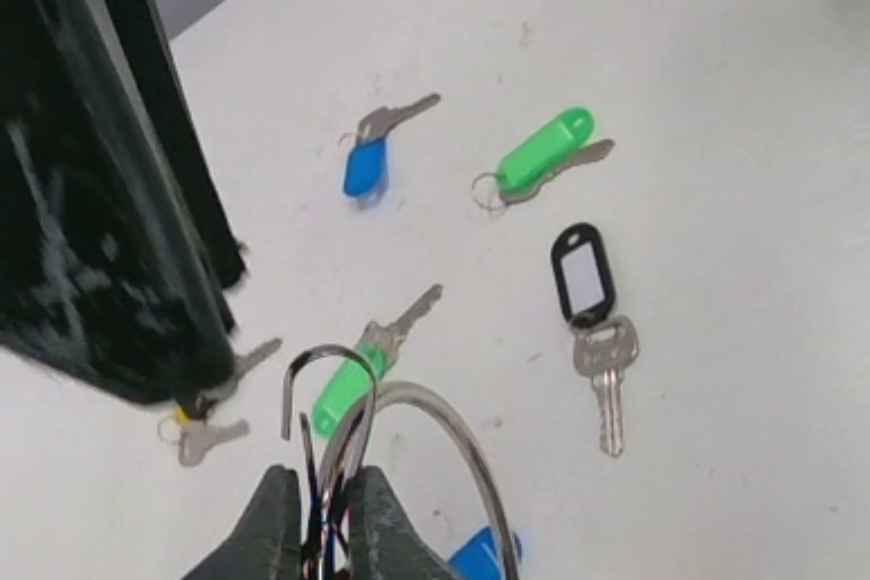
If a tool must reach the blue-tagged key seen at (367, 167) from the side facing the black-tagged key seen at (576, 257), is that left or right, from the camera's view?
right
Turning the picture 90 degrees anticlockwise into portrait, which half would hold the black-tagged key seen at (576, 257), the top or bottom?
top
